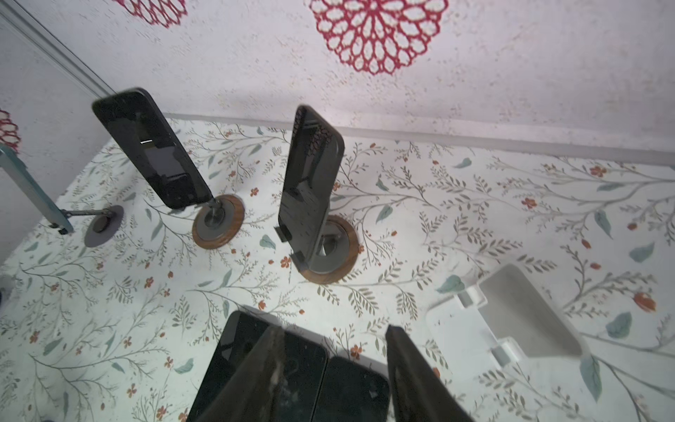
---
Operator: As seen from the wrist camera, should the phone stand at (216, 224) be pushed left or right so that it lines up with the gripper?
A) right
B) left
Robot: A
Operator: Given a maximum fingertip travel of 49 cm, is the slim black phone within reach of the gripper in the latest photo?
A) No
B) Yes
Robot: B
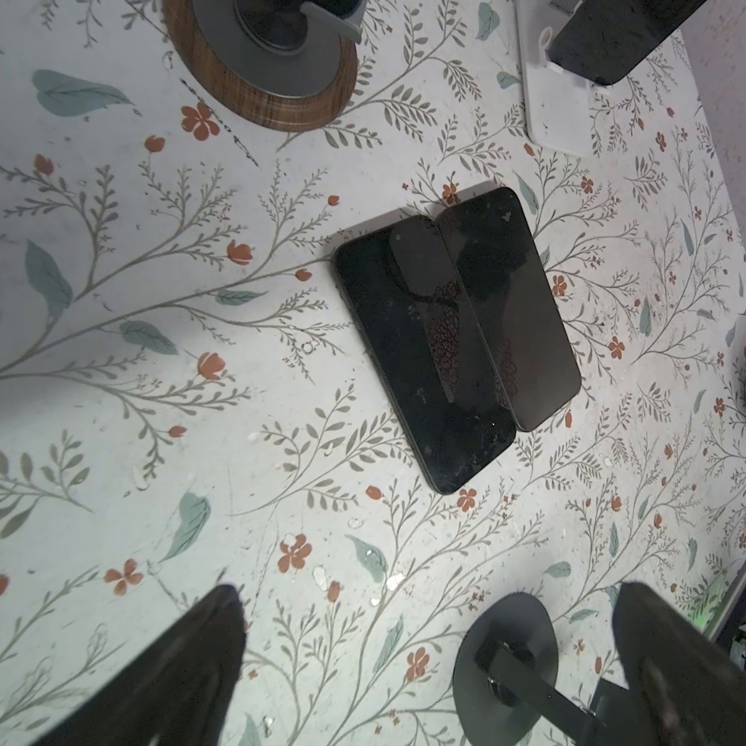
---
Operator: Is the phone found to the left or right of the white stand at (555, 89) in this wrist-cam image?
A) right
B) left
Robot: B
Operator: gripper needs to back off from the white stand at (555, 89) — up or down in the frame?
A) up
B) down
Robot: B
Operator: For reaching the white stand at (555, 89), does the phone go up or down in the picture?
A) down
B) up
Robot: B
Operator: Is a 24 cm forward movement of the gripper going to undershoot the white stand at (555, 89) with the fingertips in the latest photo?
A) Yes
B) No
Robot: A
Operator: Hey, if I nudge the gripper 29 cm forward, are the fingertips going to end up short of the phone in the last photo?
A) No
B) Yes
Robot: A
